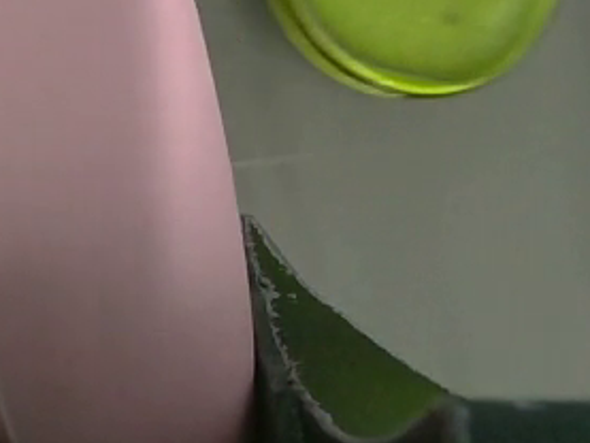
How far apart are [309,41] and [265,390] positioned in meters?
0.342

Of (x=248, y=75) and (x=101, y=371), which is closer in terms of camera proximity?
(x=101, y=371)

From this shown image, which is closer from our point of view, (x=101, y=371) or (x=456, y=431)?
(x=456, y=431)

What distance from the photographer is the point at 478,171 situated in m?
0.470

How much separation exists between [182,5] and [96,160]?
0.017 m

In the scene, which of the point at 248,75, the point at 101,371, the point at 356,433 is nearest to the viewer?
the point at 356,433

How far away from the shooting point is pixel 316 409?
0.116 feet

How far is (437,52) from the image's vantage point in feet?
1.362

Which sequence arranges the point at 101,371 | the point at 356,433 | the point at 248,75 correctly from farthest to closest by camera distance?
the point at 248,75
the point at 101,371
the point at 356,433

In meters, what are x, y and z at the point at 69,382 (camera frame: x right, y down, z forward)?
(-0.020, 0.014, 0.075)

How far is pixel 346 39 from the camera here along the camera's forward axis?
15.51 inches

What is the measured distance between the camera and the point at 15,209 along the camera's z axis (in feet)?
0.229

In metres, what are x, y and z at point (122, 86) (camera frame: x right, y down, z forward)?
(-0.015, -0.012, 0.072)

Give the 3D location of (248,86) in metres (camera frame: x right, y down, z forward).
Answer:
(-0.024, -0.070, 0.425)

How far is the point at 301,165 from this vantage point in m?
0.437

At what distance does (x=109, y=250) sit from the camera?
0.075 m

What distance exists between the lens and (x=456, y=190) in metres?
0.466

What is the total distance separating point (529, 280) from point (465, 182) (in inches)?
2.61

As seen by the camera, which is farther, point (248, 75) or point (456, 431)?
point (248, 75)

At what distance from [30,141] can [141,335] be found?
21mm

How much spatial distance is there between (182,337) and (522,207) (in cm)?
42.2

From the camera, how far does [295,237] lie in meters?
0.438

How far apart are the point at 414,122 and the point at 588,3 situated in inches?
5.16
